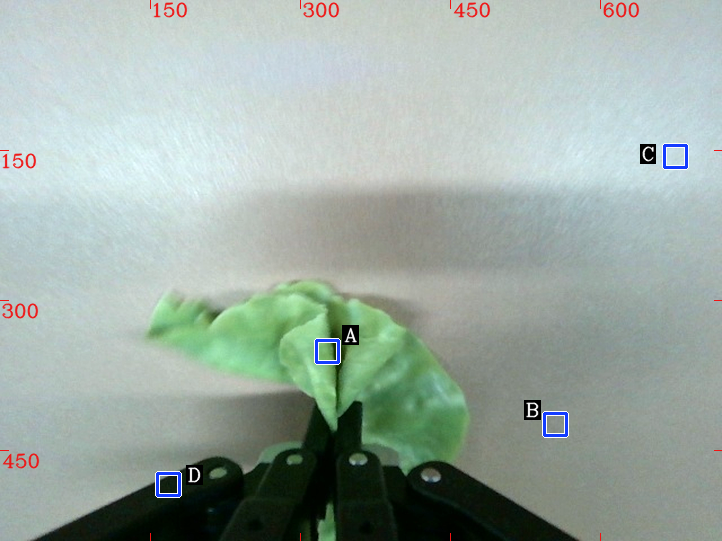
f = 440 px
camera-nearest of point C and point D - Point D.
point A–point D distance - 2 inches.
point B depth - 7 inches.
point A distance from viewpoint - 6 inches.
